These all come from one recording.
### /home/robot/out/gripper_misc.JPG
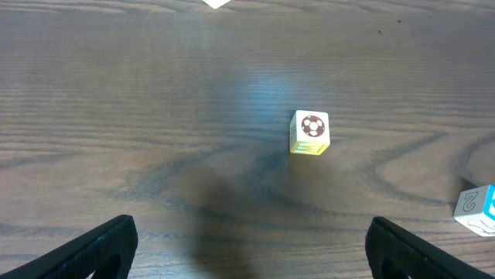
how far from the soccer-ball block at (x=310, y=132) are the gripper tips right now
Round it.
14cm
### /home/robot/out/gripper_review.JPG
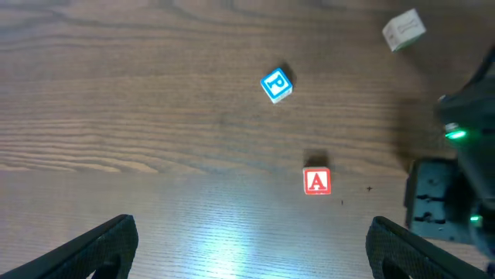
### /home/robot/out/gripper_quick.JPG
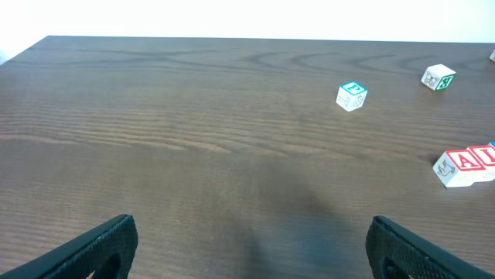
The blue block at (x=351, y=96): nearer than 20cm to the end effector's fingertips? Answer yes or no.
no
